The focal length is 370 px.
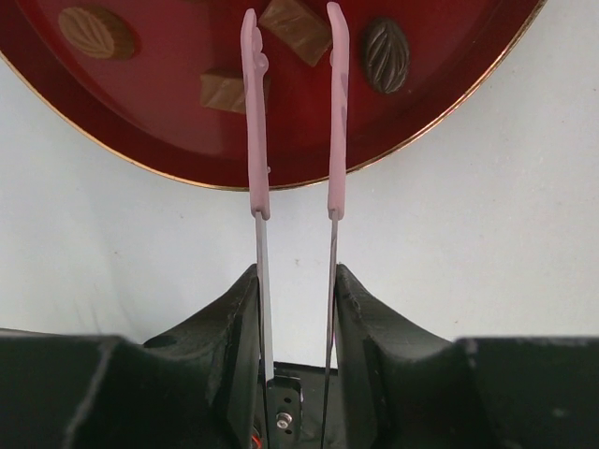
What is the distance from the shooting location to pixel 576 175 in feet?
0.661

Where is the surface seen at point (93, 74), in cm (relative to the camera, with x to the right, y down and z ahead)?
(-12.5, -9.1, 21.6)

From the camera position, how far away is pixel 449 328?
258 millimetres

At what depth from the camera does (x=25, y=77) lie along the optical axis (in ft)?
0.647

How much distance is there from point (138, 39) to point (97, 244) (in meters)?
0.152

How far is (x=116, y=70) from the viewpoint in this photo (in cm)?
21.3

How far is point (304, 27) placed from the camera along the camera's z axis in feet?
0.571

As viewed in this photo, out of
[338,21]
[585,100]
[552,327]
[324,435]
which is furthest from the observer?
[324,435]

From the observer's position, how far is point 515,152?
202 mm

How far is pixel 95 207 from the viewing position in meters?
0.260

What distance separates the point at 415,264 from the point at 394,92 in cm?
11.0

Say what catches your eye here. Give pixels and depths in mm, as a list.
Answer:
- red plate (168, 130): 224 mm

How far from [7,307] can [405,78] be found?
37.3 cm

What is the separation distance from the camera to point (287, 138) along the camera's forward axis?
0.213 metres

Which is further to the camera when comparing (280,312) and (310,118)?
(280,312)

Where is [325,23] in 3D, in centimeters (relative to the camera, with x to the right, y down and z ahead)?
(1.1, -9.9, 17.6)

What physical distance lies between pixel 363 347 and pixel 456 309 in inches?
7.79
